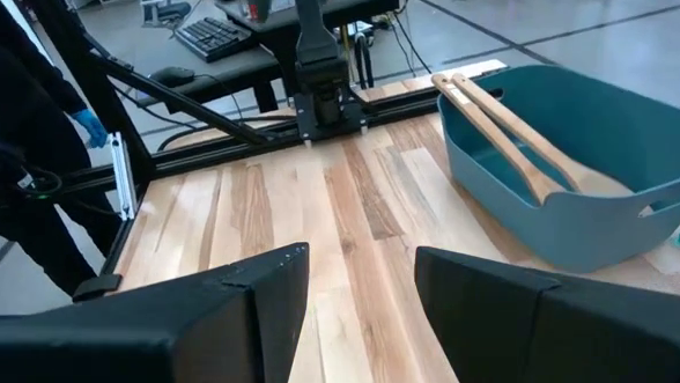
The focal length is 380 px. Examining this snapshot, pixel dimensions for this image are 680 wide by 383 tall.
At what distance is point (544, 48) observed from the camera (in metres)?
2.949

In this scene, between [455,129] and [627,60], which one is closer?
[455,129]

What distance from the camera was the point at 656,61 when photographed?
97.99 inches

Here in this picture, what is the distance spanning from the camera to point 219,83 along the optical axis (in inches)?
36.08

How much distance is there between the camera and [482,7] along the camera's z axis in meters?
4.038

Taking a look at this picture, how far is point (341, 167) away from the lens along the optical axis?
2.061 feet

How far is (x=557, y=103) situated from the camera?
1.738 ft

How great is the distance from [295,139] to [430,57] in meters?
2.833

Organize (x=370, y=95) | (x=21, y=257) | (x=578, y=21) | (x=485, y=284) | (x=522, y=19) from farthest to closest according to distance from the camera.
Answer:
(x=522, y=19), (x=578, y=21), (x=21, y=257), (x=370, y=95), (x=485, y=284)

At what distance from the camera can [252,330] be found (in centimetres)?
6.1

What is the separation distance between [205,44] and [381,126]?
2.118 feet

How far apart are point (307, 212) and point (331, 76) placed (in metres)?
0.239

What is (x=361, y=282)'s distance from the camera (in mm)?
434

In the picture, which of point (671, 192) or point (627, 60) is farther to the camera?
point (627, 60)

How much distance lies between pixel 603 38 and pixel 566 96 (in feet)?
10.182

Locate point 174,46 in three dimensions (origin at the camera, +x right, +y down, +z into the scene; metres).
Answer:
(-0.533, -0.464, 1.194)

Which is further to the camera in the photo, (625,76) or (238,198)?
(625,76)

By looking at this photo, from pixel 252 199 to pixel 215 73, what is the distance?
47.9 cm

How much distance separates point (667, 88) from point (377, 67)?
6.307ft

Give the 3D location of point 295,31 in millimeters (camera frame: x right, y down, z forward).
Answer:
(-112, -401, 943)

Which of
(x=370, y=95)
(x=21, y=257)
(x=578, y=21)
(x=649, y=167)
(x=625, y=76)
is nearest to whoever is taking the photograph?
(x=649, y=167)

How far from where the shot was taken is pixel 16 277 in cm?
187.6

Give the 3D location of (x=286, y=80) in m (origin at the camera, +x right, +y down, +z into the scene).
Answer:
(-0.142, -0.292, 0.989)
